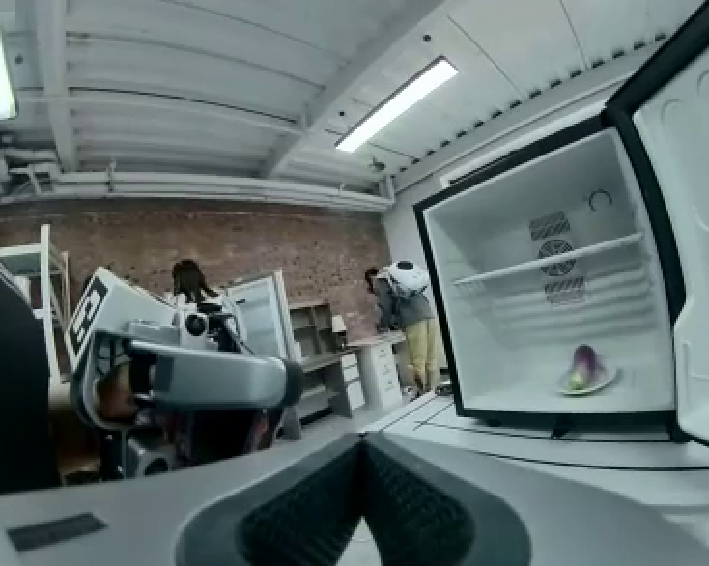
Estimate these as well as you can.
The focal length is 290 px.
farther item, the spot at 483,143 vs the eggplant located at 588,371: the spot at 483,143
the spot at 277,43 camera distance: 1.70 m
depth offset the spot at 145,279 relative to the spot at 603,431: 2.01 m
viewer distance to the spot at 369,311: 3.90 m
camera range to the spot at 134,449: 0.14 m
